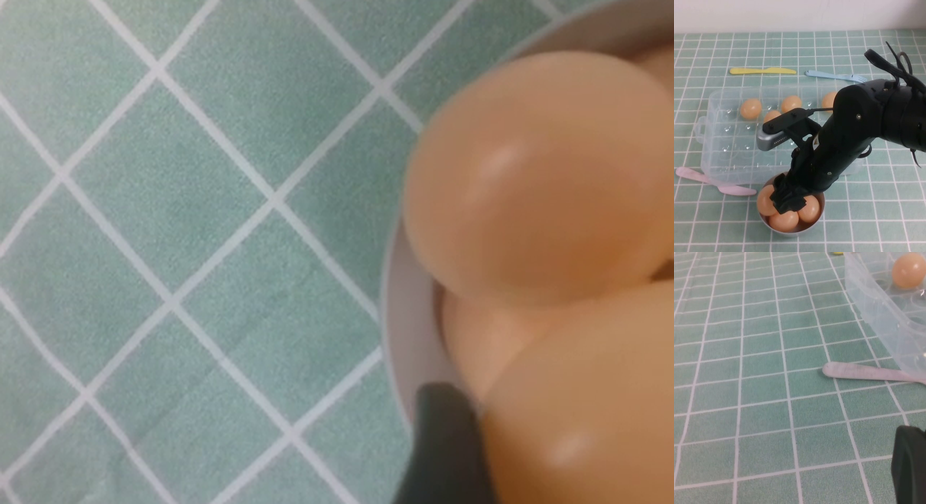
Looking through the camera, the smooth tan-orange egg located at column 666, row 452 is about 0.09 m away.
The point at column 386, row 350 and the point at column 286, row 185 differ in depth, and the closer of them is the point at column 386, row 350.
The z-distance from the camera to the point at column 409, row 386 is 0.18 m.
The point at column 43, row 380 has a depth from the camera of 0.25 m.
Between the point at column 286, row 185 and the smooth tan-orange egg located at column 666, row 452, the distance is 0.14 m.
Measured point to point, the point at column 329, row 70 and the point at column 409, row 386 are 0.09 m apart.
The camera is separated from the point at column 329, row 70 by 0.22 m.
